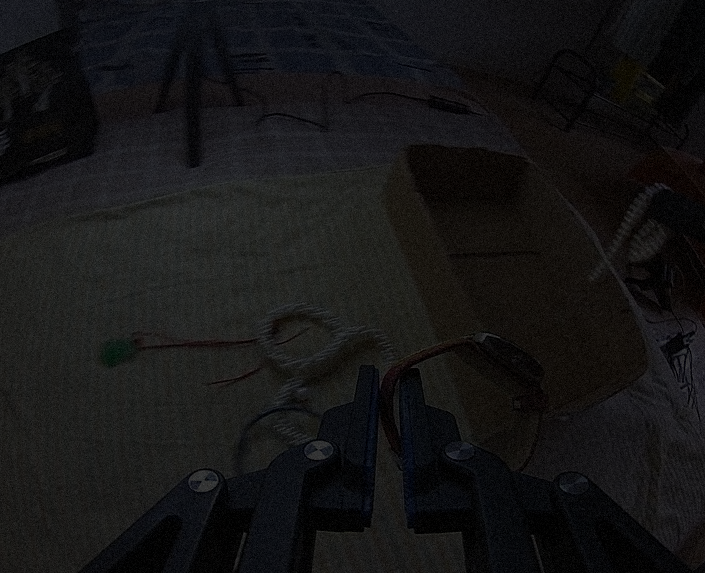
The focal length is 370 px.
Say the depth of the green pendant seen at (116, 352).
About 0.221 m

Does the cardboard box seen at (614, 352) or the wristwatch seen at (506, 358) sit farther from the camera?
The cardboard box

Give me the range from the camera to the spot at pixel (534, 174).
About 0.358 m

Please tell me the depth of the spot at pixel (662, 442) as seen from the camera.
About 0.255 m

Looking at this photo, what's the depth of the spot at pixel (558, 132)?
About 1.460 m

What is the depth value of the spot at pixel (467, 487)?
About 0.067 m

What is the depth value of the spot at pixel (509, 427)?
About 0.204 m

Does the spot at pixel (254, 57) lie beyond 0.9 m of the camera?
No

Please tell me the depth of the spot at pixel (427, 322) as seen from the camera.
About 0.290 m

